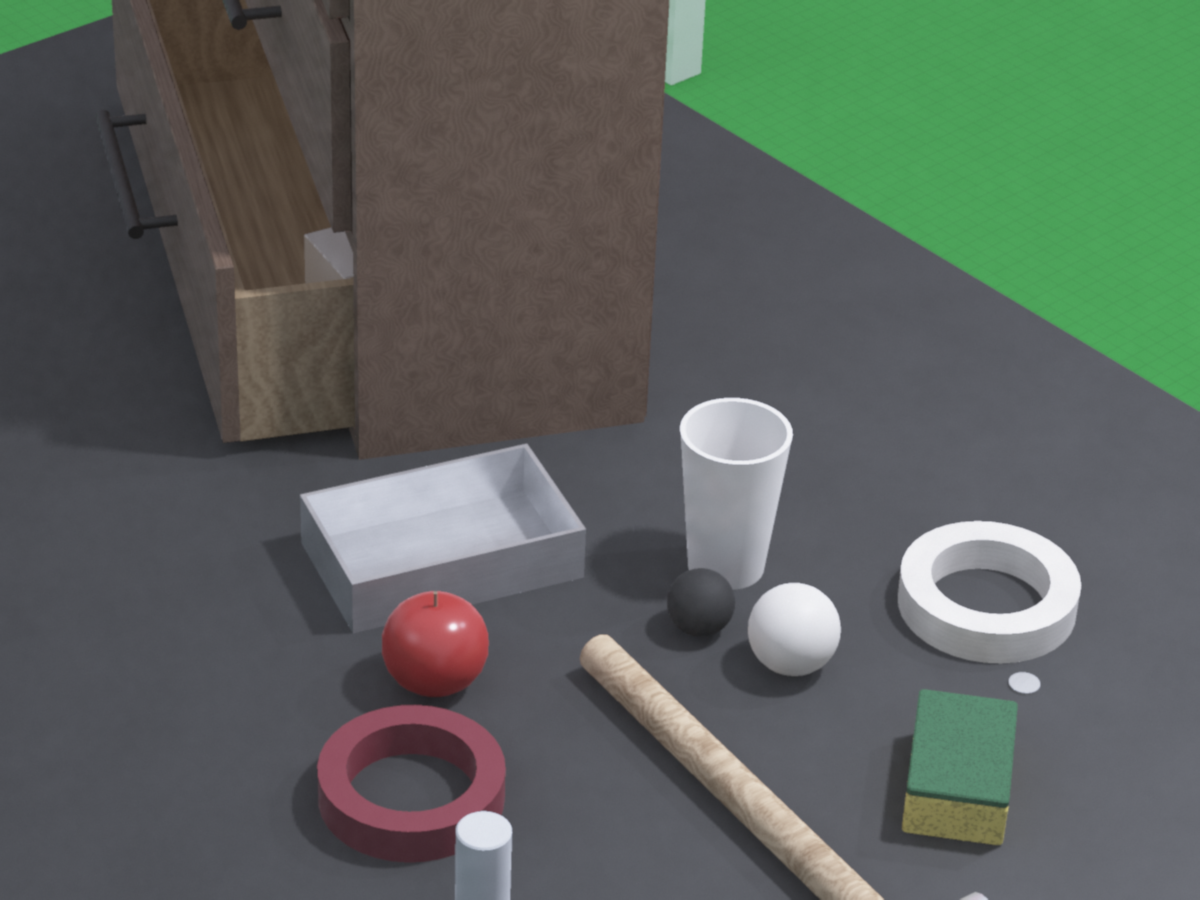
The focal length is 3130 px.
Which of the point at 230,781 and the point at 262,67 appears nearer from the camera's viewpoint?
the point at 230,781

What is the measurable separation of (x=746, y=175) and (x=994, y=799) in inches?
29.47

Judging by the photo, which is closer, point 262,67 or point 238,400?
point 238,400

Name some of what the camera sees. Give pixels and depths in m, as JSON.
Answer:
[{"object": "cup", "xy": [732, 485], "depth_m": 1.938}, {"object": "ball", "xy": [701, 602], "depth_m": 1.932}]

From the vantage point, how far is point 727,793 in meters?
1.817

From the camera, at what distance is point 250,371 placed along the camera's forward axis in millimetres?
2056

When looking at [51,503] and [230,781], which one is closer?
[230,781]

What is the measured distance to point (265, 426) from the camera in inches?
82.10

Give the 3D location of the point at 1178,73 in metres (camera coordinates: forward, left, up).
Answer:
(4.423, -0.818, 0.533)

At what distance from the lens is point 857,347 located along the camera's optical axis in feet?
7.301

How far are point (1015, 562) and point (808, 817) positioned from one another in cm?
27.5

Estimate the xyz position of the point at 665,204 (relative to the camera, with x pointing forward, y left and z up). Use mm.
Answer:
(2371, -50, 186)

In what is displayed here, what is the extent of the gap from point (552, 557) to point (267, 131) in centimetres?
57.3

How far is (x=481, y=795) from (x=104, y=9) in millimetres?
2858

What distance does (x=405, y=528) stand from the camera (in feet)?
6.669

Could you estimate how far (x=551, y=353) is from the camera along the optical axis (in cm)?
208.7

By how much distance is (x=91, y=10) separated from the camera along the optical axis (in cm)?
445.6

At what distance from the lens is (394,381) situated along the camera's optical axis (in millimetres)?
2066
